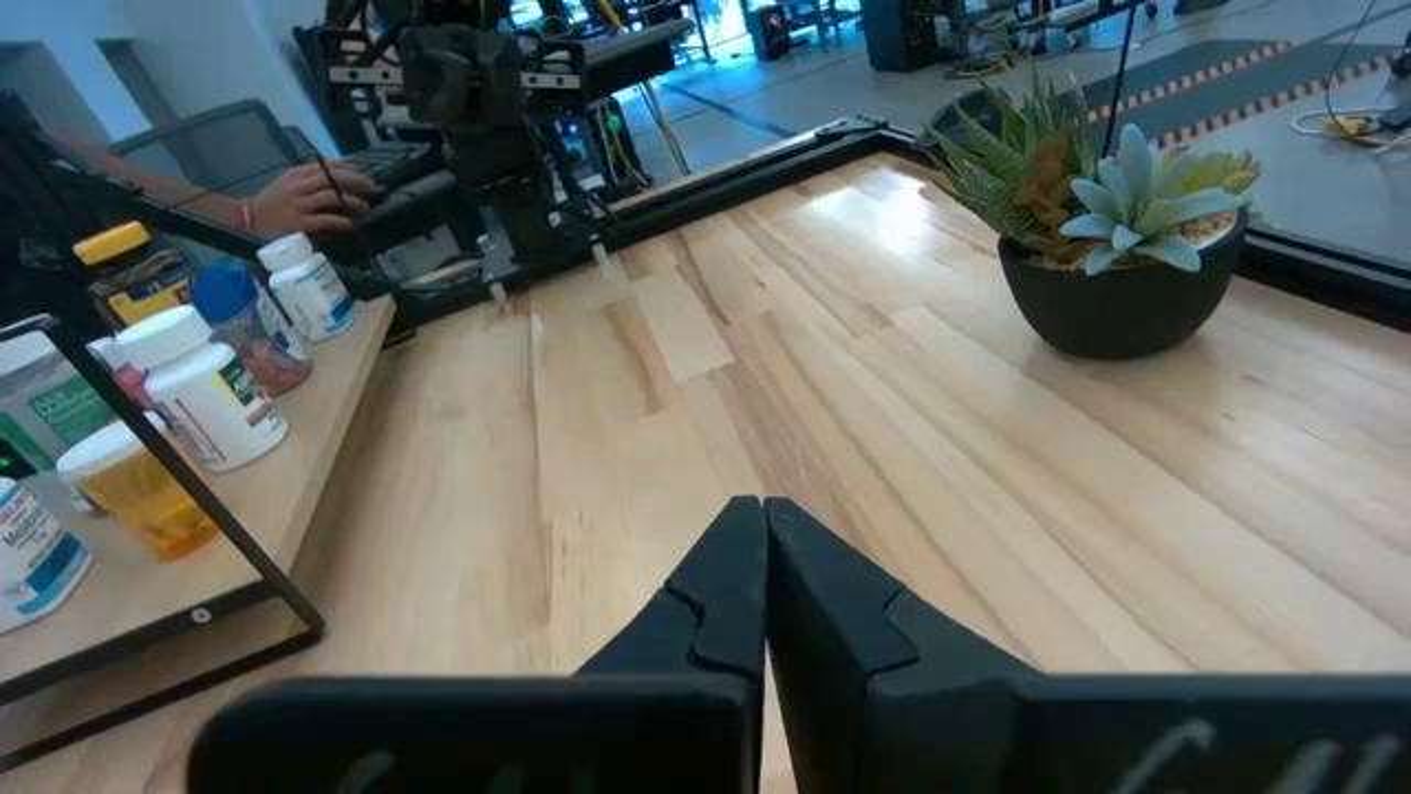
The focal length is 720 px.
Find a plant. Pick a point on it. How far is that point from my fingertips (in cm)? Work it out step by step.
Where the fingertips would meet: at (769, 528), depth ≈ 10.9 cm
Plant: at (1138, 206), depth ≈ 28.9 cm
Forward = object depth - fingertip depth = 28.9 - 10.9 = 18.0 cm
Right of the fingertips ≈ 16.8 cm
Down from the fingertips ≈ -9.9 cm
Distance = √(forward² + right² + down²) = √(18.0² + 16.8² + (-9.9)²) = 26.5 cm
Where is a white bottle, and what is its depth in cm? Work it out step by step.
Position in the image: (217, 409)
Edges: (148, 320), (255, 457)
Size in pixels = √((255 - 148)² + (457 - 320)²) = 174 px
Actual size ≈ 9.7 cm
Depth = focal length · actual size / size in pixels = 720 · 9.7 / 174 = 40.1 cm
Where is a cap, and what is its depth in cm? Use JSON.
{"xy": [173, 331], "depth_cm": 40.3}
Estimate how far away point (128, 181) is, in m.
0.620
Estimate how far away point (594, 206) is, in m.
0.778
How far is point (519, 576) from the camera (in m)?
0.348
